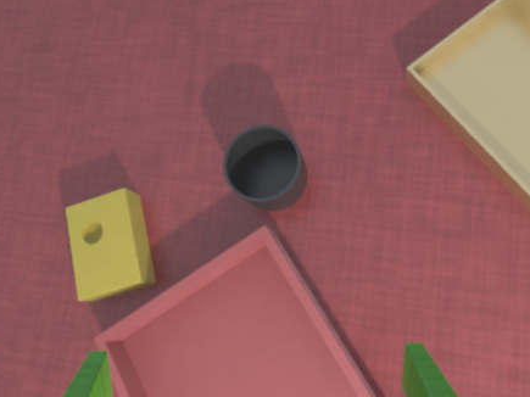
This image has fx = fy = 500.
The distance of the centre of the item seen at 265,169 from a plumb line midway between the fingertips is 11.6 centimetres.
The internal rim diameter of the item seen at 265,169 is 4.8 centimetres.
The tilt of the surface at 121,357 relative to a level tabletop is 90 degrees.
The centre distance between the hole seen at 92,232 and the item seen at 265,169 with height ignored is 13.6 centimetres.
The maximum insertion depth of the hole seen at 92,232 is 0.7 centimetres.
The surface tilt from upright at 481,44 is 90 degrees.
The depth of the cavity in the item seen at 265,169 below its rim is 3.7 centimetres.
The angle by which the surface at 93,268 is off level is 0 degrees.
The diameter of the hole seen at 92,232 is 1.7 centimetres.
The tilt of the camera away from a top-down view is 18 degrees.
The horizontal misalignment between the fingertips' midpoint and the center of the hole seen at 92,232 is 18.4 centimetres.
